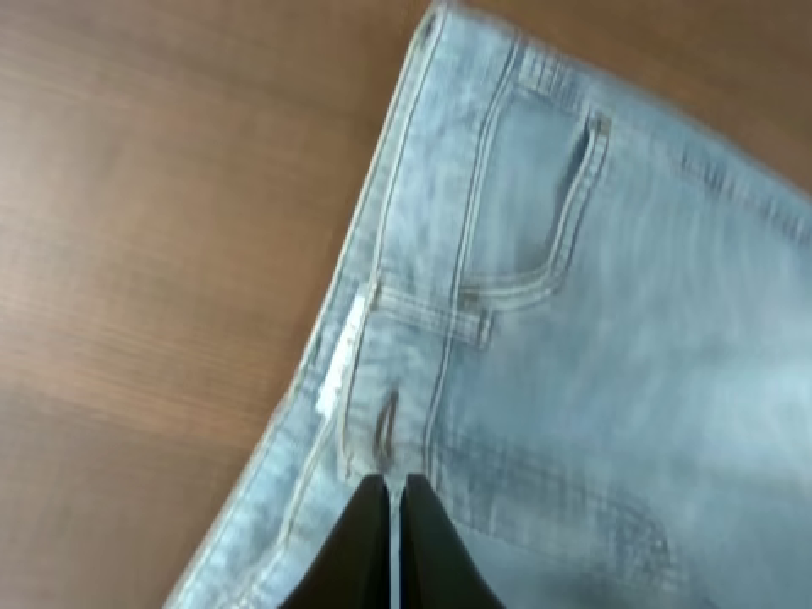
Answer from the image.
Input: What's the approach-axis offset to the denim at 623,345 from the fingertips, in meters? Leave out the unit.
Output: 0.157
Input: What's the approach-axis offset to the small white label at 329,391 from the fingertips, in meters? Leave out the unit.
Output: 0.115
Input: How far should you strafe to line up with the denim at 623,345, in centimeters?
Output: right 10.7
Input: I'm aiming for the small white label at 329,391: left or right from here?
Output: left
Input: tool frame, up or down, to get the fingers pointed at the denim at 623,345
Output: down
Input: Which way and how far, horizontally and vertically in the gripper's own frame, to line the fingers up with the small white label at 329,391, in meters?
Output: left 0.029 / down 0.058
